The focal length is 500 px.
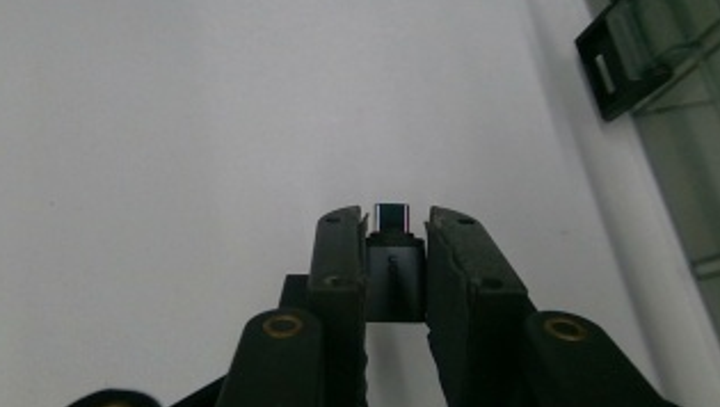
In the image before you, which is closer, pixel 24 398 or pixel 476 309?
pixel 476 309

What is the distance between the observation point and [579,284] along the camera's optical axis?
5.32 inches

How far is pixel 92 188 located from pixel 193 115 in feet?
0.116

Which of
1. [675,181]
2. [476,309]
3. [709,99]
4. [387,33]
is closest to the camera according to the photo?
[476,309]

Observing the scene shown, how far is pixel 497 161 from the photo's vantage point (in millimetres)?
145

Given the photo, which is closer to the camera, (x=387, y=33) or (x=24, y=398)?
(x=24, y=398)

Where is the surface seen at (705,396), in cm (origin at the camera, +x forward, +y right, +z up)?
(12.8, 8.8, -4.9)

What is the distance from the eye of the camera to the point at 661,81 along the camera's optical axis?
126mm

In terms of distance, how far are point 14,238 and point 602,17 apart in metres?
0.173

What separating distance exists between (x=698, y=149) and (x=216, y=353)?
0.130m

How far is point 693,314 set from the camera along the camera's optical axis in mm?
134

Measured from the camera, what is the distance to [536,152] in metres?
0.146

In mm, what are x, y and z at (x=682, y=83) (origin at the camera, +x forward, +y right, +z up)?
(122, 78, 29)

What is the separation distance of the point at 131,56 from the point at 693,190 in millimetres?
163

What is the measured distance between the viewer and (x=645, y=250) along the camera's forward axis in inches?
5.45

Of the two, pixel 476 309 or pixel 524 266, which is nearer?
pixel 476 309

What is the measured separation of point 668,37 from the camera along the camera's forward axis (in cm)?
11.9

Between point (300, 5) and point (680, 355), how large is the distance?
0.147m

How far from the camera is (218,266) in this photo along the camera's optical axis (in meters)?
0.133

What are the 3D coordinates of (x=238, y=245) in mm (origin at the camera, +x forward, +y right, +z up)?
(135, -33, -12)

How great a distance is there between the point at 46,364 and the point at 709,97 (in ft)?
0.571

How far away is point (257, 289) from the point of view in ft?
0.431

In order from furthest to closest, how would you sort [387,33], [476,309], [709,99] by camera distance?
[387,33], [709,99], [476,309]
